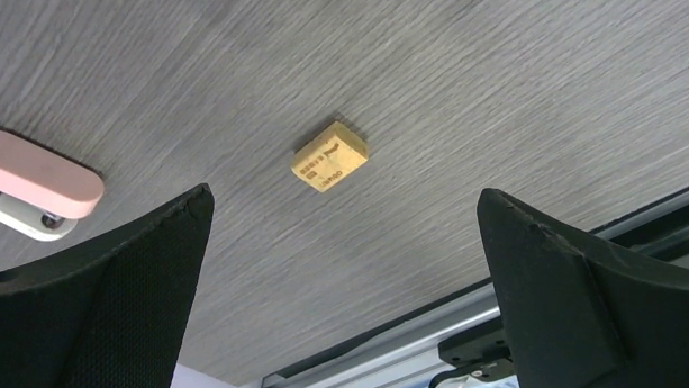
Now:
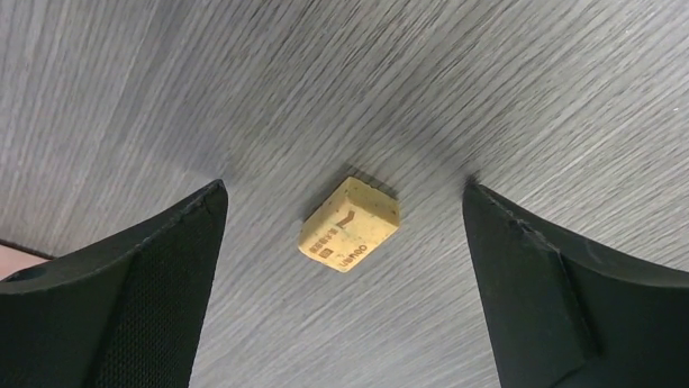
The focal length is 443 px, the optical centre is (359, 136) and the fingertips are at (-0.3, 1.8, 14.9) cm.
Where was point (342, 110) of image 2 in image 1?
[341, 71]
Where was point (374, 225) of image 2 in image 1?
[351, 156]
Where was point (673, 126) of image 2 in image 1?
[552, 111]
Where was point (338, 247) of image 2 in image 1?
[321, 171]
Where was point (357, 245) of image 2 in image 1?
[336, 171]
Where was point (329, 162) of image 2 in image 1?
[324, 108]
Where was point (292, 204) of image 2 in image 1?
[290, 137]
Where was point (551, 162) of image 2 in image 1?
[474, 126]
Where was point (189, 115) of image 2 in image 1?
[229, 62]
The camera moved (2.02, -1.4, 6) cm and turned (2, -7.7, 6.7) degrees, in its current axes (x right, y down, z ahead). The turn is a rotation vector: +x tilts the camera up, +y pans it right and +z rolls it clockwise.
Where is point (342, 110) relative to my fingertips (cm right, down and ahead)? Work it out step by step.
Same point in image 1: (341, 71)
Lens distortion: small
With the camera's turn undone = (341, 71) rotated by (-2, 7.7, -6.7) degrees = (394, 86)
Shift in x = 394 - 342 = 52 px
Pixels from centre = 394 - 359 = 35 px
Depth = (focal length * move right - pixels from centre * move ahead) / shift = (443 * 2.02 - 35 * 6) / 52 = (894.86 - 210) / 52 = 684.86 / 52 = 13.2 cm
Right of the camera = (x - centre x) * depth / focal length = (342 - 359) * 13.2 / 443 = -0.5 cm
Down from the camera = (y - centre y) * depth / focal length = (110 - 136) * 13.2 / 443 = -0.8 cm
From the fingertips = (right, down, depth) - fingertips = (-0.5, -0.8, 13.2) - (-0.3, 1.8, 14.9) = (-0.2, -2.6, -1.7) cm
Between the fingers? no
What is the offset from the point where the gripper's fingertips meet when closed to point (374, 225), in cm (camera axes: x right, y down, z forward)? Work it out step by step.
Same point in image 1: (351, 156)
Lens distortion: small
With the camera's turn undone = (351, 156) rotated by (-2, 7.7, -6.7) degrees = (414, 169)
Shift in y = 169 - 225 = -56 px
Pixels from centre = 169 - 136 = 33 px
Depth = (focal length * move down - pixels from centre * move ahead) / shift = (443 * (-1.4) - 33 * 6) / (-56) = (-620.2 - 198) / (-56) = -818.2 / (-56) = 14.6 cm
Right of the camera = (x - centre x) * depth / focal length = (374 - 359) * 14.6 / 443 = 0.5 cm
Down from the camera = (y - centre y) * depth / focal length = (225 - 136) * 14.6 / 443 = 2.9 cm
From the fingertips = (right, down, depth) - fingertips = (0.5, 2.9, 14.6) - (-0.3, 1.8, 14.9) = (0.8, 1.1, -0.3) cm
Between the fingers? yes
